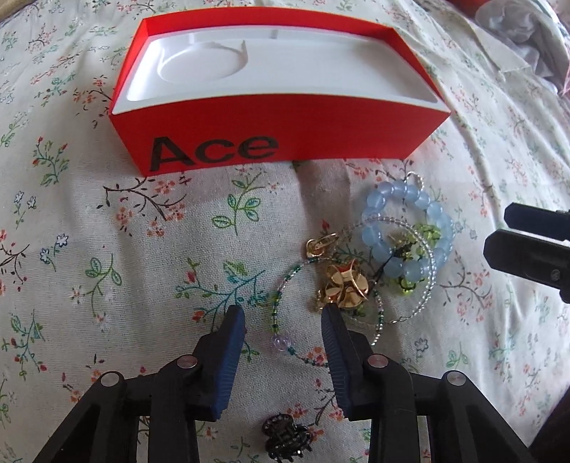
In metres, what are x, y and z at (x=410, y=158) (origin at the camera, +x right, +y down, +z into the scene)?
(0.094, -0.061, 0.174)

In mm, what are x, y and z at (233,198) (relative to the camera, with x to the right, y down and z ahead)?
(-29, -23, 141)

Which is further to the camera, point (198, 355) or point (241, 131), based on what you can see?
point (241, 131)

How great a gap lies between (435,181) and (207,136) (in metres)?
0.16

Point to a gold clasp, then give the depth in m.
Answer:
(320, 244), 0.145 m

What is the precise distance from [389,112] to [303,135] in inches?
1.86

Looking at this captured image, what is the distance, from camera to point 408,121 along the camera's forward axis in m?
0.13

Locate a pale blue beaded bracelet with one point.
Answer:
(409, 228)

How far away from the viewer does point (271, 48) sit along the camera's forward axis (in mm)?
126

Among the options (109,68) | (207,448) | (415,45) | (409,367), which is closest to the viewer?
(207,448)

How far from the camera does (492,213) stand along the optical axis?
18.5 cm

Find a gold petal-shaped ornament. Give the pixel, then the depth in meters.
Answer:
(343, 285), 0.131 meters

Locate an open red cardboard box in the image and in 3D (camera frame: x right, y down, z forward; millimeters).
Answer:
(281, 139), at (-2, -52, 130)

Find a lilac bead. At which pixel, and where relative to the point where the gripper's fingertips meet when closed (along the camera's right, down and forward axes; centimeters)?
(281, 342), offset (-0.2, 1.6, -0.6)

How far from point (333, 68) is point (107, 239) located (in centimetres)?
15.9

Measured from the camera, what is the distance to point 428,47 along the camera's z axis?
0.825ft

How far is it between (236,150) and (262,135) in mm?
18

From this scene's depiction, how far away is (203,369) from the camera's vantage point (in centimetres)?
7.2

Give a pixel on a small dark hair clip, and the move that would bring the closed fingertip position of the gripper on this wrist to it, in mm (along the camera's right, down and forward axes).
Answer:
[286, 440], offset (1, 62, -31)

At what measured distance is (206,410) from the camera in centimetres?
6.0

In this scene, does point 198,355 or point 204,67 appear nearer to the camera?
point 198,355

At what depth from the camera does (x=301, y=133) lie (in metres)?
0.13

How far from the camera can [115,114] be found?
0.08 m
